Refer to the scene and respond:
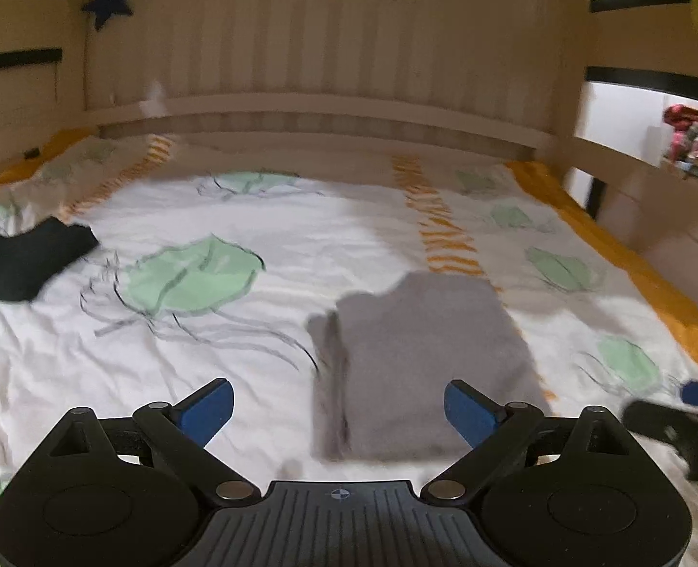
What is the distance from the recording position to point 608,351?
0.396 metres

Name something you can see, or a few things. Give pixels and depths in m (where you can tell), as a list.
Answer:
- grey garment (421, 361): 0.314 m
- black garment (25, 260)

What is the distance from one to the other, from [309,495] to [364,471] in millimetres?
225

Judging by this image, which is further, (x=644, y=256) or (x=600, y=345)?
(x=644, y=256)

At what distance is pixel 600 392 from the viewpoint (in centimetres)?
33.3

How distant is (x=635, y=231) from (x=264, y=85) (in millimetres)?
1234

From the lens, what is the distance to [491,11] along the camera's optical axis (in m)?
0.926

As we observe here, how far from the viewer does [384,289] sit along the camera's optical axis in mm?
506

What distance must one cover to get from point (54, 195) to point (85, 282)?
1.575 ft

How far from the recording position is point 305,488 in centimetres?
6.0

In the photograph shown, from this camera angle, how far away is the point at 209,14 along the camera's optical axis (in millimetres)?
938

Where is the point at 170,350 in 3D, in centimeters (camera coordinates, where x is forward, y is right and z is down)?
(36.0, -19.9, 7.2)

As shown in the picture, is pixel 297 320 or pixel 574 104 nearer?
pixel 297 320

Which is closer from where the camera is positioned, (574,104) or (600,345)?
(600,345)

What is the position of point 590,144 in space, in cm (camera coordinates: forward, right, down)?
(90.5, 77.8, -46.1)

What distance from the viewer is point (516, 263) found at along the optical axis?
23.57 inches

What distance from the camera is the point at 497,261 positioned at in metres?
0.601

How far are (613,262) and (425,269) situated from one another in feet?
1.446
